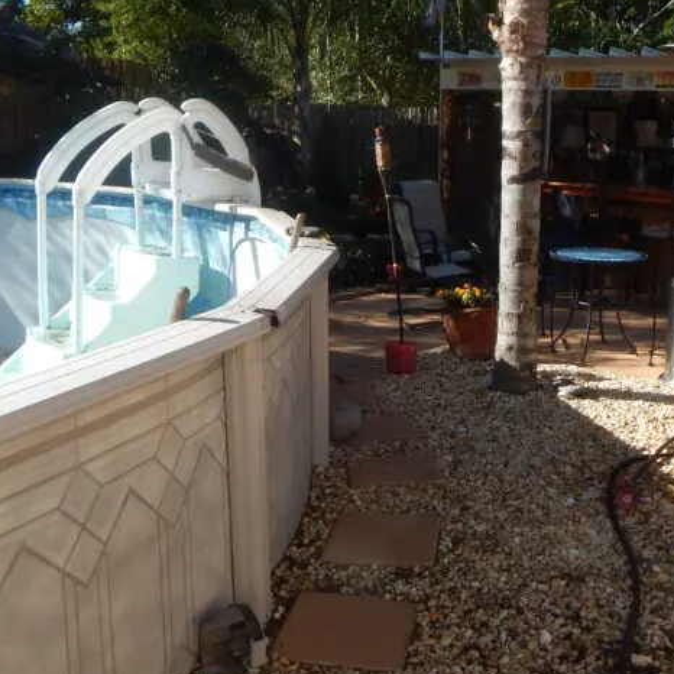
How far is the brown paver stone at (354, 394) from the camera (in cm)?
564.1
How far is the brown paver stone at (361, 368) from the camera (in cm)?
636.7
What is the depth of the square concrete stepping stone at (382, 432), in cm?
503.9
